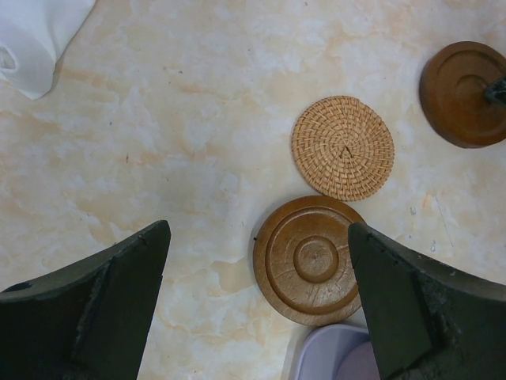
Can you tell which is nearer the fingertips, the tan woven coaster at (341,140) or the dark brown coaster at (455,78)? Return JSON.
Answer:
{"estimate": "tan woven coaster"}
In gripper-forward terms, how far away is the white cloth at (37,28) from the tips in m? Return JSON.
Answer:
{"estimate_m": 0.174}
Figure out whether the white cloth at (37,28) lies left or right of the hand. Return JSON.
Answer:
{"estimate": "left"}
